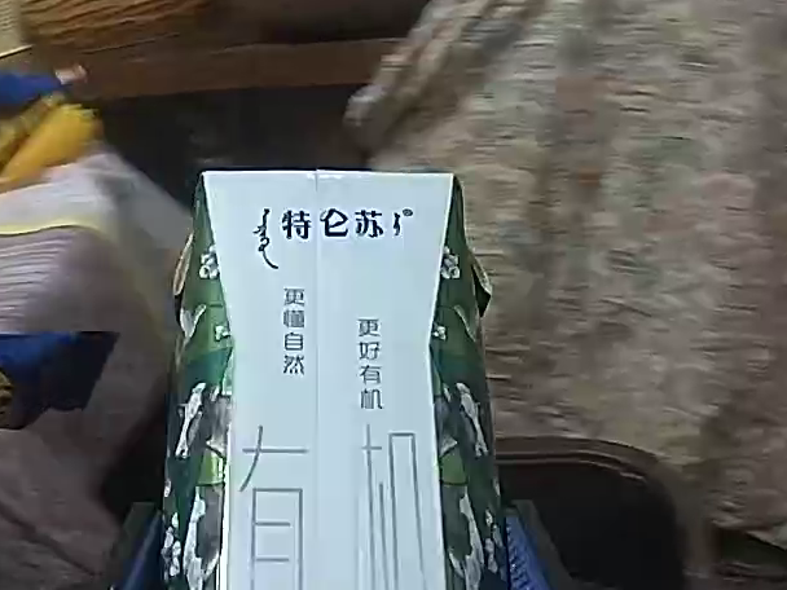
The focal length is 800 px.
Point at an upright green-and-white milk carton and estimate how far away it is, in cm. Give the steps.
Position in the image: (338, 558)
Endpoints: (165, 557), (505, 557)
Apparent size = 505 - 165 = 340 px
Real size ~ 4.8 cm
Distance = focal length * real size / apparent size = 800 * 4.8 / 340 = 11.3 cm
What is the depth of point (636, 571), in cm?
39.6
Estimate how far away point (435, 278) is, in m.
0.131
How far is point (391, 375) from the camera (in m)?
0.120
